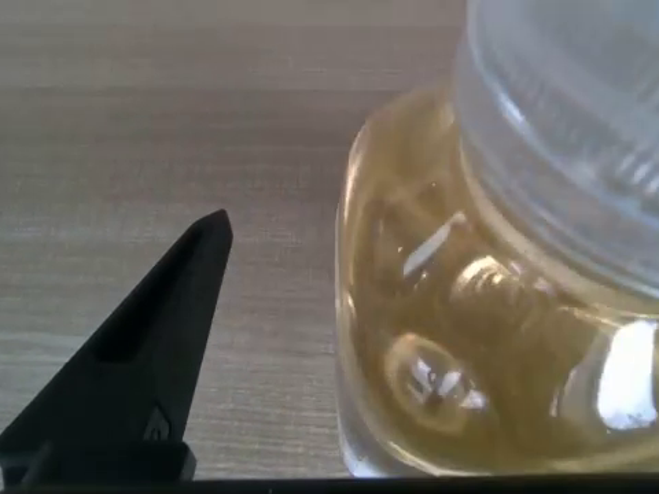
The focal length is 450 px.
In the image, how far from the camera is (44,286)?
233mm

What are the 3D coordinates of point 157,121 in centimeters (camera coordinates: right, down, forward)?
(-10.5, -7.7, 28.4)

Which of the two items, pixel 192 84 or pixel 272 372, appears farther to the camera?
pixel 192 84

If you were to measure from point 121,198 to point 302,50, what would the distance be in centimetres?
15.5

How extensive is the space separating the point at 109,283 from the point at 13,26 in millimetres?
228

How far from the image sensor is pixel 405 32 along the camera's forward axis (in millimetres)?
317

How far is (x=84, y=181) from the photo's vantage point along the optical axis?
0.867 feet

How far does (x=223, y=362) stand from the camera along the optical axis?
20.8cm

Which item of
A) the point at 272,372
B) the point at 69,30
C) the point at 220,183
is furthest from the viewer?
the point at 69,30

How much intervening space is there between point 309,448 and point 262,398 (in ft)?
0.10

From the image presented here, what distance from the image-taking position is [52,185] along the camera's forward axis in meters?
0.26

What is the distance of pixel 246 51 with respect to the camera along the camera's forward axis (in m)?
0.31

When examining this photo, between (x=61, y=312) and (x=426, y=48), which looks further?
(x=426, y=48)

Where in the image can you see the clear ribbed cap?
[645,151]

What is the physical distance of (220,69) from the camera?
0.30 metres

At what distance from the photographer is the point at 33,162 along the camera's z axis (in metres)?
0.27

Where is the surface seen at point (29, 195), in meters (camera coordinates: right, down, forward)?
(-0.165, -0.029, 0.261)

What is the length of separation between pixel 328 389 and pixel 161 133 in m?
0.18
